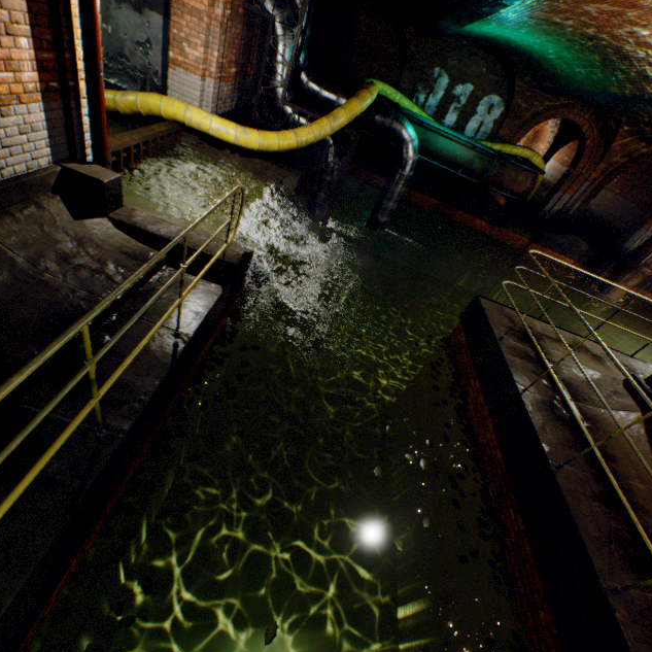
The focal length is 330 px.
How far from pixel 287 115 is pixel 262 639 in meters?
11.1

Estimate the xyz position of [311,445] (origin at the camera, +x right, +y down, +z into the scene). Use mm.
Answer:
(-390, 3217, 8905)

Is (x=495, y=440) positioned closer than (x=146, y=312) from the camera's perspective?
No

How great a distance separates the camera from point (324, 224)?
32.7 feet

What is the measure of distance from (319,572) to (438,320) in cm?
1244

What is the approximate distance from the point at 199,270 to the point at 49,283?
165cm

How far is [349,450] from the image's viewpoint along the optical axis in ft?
29.1

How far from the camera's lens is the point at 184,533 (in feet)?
20.4

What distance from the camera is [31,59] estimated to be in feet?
10.6

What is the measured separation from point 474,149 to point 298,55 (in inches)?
297

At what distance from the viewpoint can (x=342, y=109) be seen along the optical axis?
7.96 meters

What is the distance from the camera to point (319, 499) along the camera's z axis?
7.89 meters

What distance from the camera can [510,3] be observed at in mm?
5341

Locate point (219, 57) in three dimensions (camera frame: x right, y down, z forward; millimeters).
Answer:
(-2186, -5544, 6765)

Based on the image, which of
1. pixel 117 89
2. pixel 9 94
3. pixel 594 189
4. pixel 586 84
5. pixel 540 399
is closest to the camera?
pixel 9 94

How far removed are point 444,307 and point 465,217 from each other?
447cm

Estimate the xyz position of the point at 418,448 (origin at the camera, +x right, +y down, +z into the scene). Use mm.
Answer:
(2095, 2763, 7466)

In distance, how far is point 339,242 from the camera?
17055 mm

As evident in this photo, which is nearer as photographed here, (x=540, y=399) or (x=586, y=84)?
(x=540, y=399)

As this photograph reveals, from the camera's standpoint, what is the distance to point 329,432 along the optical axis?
9328mm

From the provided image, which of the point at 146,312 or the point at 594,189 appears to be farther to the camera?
the point at 594,189

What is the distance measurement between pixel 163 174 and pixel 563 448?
8371 mm

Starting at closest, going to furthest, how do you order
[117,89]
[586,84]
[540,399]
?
[540,399] < [117,89] < [586,84]
